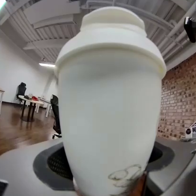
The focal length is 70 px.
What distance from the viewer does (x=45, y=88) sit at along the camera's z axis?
14.883 ft

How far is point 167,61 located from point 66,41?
2776 mm

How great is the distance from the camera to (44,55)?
307.7 centimetres

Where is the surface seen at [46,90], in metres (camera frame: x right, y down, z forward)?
(-3.714, -0.543, 4.583)

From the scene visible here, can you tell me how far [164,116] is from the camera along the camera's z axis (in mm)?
1010

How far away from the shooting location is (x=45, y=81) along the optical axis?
4379 mm

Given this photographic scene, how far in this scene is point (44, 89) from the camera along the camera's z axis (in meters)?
4.493

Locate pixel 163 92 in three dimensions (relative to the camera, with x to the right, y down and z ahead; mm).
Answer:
(1424, -123, 1206)

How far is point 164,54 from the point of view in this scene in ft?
2.987

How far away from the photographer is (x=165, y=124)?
93.3cm

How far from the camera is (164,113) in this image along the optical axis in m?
1.029

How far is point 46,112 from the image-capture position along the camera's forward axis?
320.9cm

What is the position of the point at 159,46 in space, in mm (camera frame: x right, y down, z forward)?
(1108, -969, 869)

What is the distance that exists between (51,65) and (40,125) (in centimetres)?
248.5

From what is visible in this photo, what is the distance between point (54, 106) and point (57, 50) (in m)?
2.655
